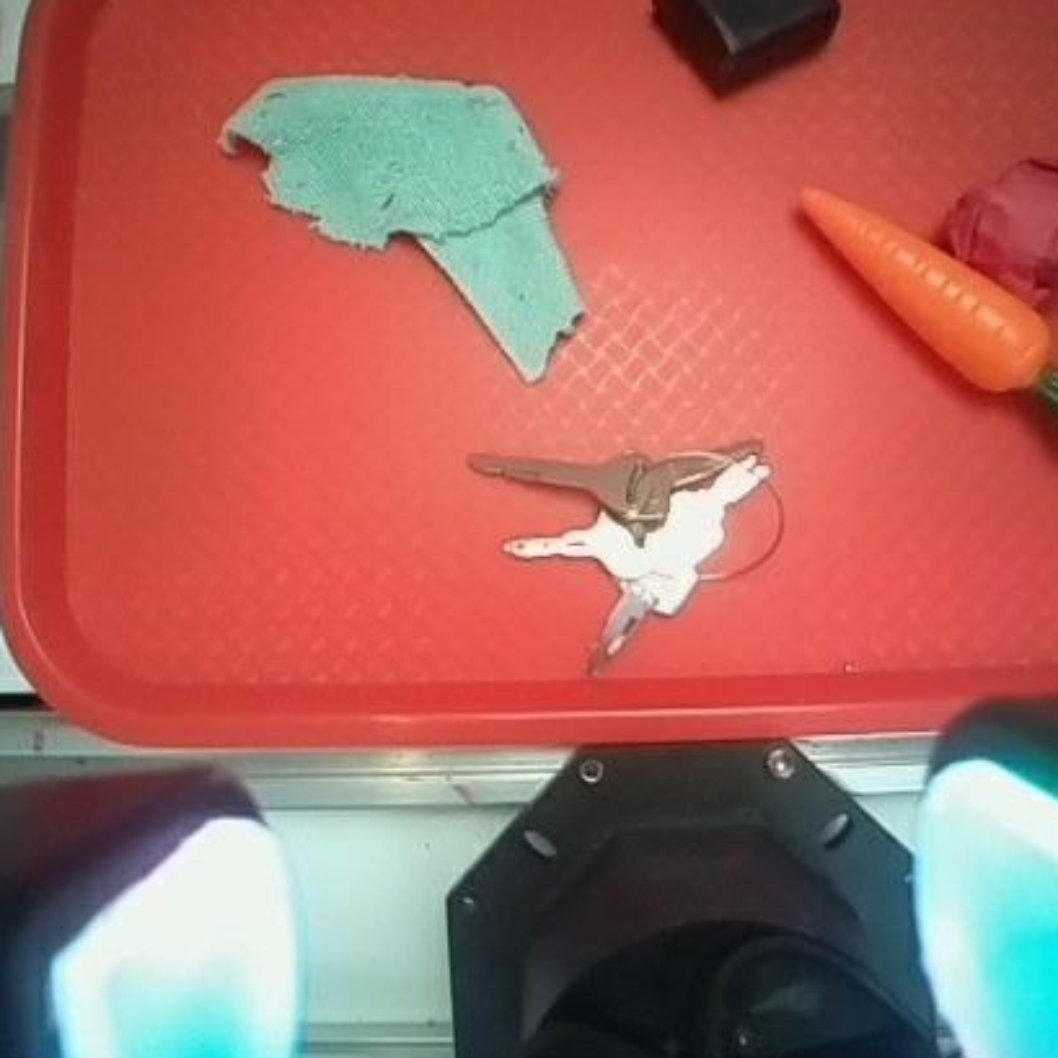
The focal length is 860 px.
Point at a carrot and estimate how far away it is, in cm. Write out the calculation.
Position in the image: (932, 293)
Edge pixels: (929, 350), (987, 281)
Span in the image = √((987 − 929)² + (350 − 281)²) = 90 px
Actual span ≈ 2.8 cm
Depth = focal length × actual span / span in the image = 860 × 2.8 / 90 = 26.8 cm
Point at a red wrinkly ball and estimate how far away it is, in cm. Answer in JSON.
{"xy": [1028, 228], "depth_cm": 25.9}
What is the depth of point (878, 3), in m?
0.299
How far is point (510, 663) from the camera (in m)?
0.286
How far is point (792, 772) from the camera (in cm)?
26.9
